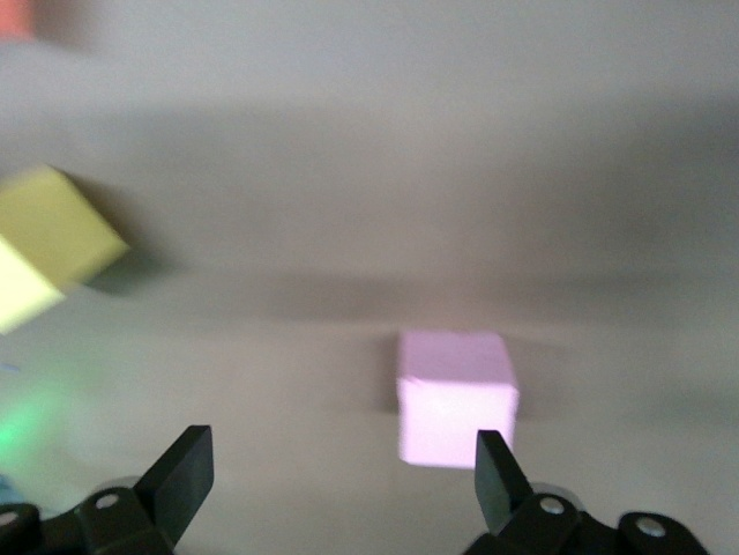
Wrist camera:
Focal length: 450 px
left or right from the jaws to the pink block near column 457, row 387	right
range to the yellow foam cube from gripper tips (meters)	0.212
sensor-to-pink block near column 457, row 387 distance (meters)	0.245
